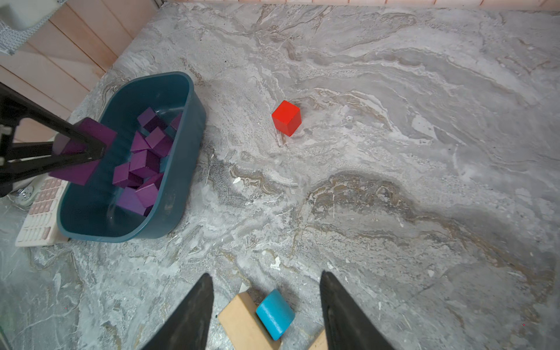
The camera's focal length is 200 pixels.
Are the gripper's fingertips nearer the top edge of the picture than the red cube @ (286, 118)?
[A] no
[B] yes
A
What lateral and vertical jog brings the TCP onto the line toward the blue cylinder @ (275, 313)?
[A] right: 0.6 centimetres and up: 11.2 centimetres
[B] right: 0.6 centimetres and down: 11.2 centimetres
B
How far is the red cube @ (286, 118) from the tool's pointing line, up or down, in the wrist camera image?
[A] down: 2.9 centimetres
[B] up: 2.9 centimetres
B
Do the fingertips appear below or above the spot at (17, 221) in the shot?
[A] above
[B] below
B
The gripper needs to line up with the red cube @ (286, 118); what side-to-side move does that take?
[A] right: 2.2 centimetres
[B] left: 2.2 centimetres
A
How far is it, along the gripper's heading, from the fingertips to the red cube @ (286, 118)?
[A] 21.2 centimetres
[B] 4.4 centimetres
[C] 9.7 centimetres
A
